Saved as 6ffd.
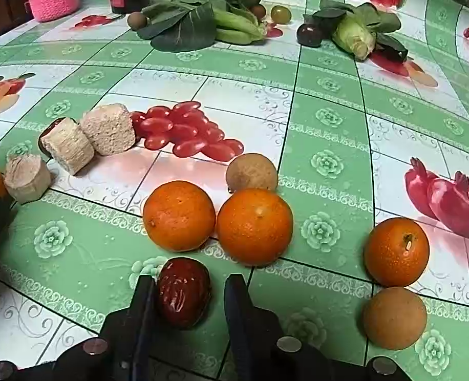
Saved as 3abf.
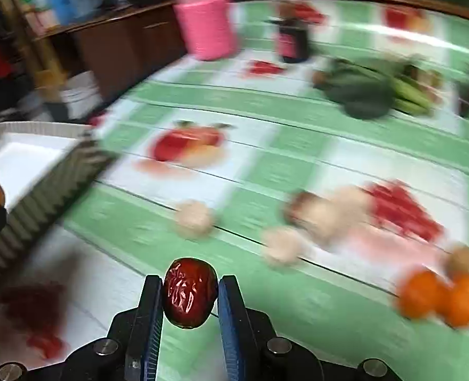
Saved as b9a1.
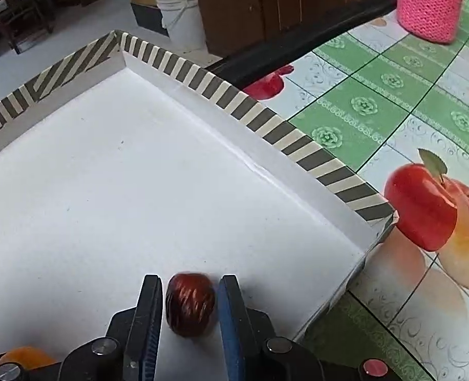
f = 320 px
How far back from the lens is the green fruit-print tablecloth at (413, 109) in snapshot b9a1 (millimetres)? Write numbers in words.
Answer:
two hundred ten millimetres
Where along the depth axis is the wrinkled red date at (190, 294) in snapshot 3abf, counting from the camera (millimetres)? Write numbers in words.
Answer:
one hundred eight millimetres
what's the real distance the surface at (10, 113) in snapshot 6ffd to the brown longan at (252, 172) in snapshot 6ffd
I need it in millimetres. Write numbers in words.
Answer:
two hundred seven millimetres
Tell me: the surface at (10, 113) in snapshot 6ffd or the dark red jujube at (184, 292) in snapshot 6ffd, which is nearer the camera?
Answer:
the dark red jujube at (184, 292) in snapshot 6ffd
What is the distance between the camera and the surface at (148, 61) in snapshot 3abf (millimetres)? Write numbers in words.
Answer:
one thousand four hundred thirty-three millimetres
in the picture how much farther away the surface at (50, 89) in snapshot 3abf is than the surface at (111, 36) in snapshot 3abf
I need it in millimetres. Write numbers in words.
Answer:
six hundred seventeen millimetres
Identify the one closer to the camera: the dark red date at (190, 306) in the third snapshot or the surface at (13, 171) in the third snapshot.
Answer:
the dark red date at (190, 306) in the third snapshot
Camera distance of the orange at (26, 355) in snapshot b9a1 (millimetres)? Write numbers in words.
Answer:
one hundred millimetres
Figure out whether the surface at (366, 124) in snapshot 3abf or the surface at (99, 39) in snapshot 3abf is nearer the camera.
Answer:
the surface at (366, 124) in snapshot 3abf
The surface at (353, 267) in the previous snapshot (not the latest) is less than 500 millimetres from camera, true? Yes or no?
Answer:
yes
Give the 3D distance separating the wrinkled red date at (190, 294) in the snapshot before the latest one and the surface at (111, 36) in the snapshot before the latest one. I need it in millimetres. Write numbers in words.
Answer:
one thousand five hundred seventy-four millimetres
